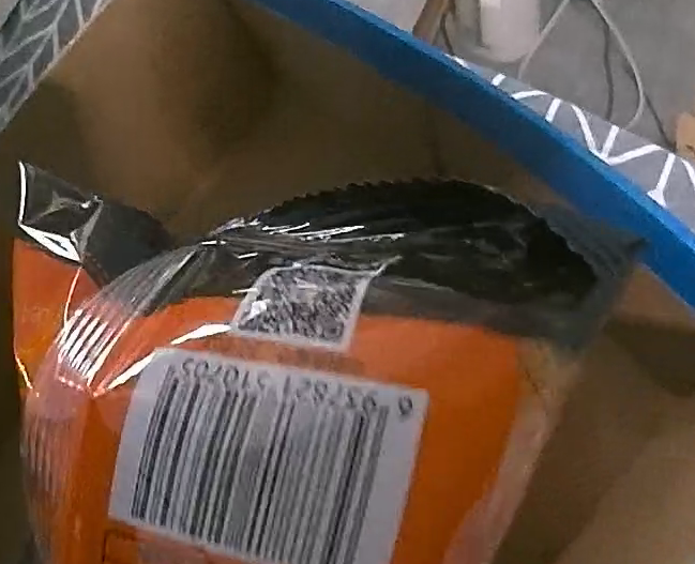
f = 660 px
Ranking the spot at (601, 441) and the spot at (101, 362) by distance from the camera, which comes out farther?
the spot at (601, 441)

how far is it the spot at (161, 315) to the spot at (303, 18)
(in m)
0.141 meters

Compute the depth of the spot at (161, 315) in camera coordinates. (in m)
0.081 meters

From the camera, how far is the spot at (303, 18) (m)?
0.192 meters

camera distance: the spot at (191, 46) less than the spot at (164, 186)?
yep

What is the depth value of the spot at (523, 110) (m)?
0.153 meters

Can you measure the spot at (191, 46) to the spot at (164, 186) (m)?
0.066 meters

